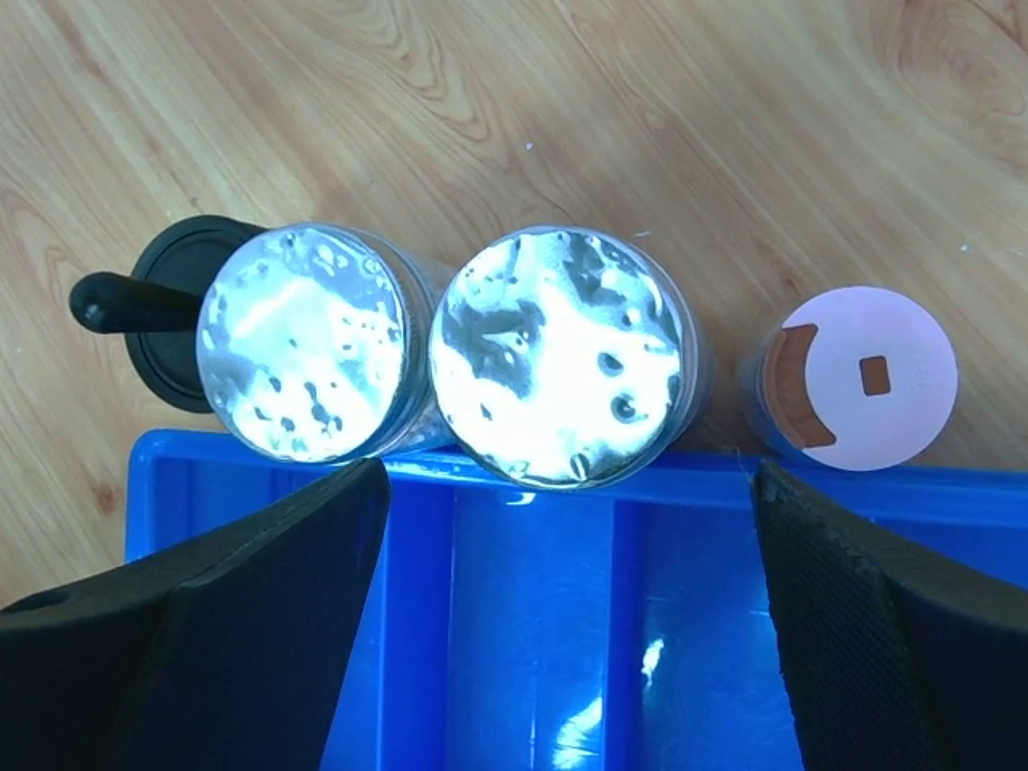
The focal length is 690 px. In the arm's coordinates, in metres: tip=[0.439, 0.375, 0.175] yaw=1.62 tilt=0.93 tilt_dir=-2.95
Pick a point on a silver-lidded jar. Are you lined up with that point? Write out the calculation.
Silver-lidded jar: at (569, 346)
Going straight down, the gripper lands at: (562, 471)
Offset right in the picture: about 0.003 m
Offset up in the picture: about 0.026 m
Picture right, in the arm's axes = (cos(yaw), sin(yaw)) = (cos(1.62), sin(1.62)) = (-0.049, 0.999)
Picture up, in the arm's axes = (-sin(yaw), cos(yaw)) = (-0.999, -0.049)
Move = offset right * picture right + offset up * picture up = 0.003 * (-0.049, 0.999) + 0.026 * (-0.999, -0.049) = (-0.026, 0.002) m
New position = tip + move = (0.439, 0.375) + (-0.026, 0.002) = (0.413, 0.377) m
Length of the move = sqrt((-0.026)^2 + 0.002^2) = 0.026 m
Lined up (within 0.02 m)? 0.026 >= 0.02, so no
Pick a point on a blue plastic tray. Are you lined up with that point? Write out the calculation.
Blue plastic tray: at (564, 646)
Going straight down, the gripper lands at: (562, 471)
Offset right in the picture: about -0.034 m
Offset up in the picture: about -0.086 m
Picture right, in the arm's axes = (cos(yaw), sin(yaw)) = (cos(1.62), sin(1.62)) = (-0.049, 0.999)
Picture up, in the arm's axes = (-sin(yaw), cos(yaw)) = (-0.999, -0.049)
Move = offset right * picture right + offset up * picture up = -0.034 * (-0.049, 0.999) + (-0.086) * (-0.999, -0.049) = (0.088, -0.030) m
New position = tip + move = (0.439, 0.375) + (0.088, -0.030) = (0.527, 0.345) m
Length of the move = sqrt(0.088^2 + (-0.030)^2) = 0.093 m
Lined up (within 0.02 m)? 0.093 >= 0.02, so no
